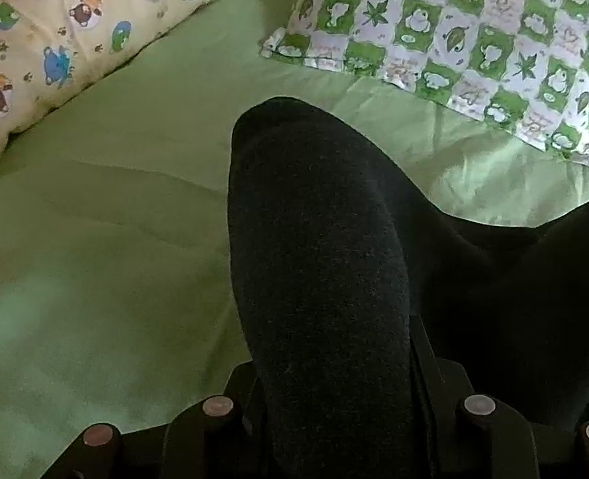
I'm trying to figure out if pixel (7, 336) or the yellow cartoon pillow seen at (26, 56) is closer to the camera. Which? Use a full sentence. Looking at pixel (7, 336) and the yellow cartoon pillow seen at (26, 56), what sits nearer the lens is pixel (7, 336).
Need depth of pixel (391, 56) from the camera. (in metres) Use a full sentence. Seen from the camera, pixel (391, 56) lies at a depth of 0.329 m.
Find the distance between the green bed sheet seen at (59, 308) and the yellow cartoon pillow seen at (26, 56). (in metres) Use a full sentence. The Euclidean distance from the green bed sheet seen at (59, 308) to the yellow cartoon pillow seen at (26, 56) measures 0.177 m.
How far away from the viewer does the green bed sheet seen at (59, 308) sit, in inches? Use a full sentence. In camera coordinates, the green bed sheet seen at (59, 308) has a depth of 7.5 in.
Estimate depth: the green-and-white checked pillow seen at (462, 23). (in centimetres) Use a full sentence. Measured from the camera, the green-and-white checked pillow seen at (462, 23) is 29.6 cm away.
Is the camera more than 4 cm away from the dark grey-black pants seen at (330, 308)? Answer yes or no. Yes
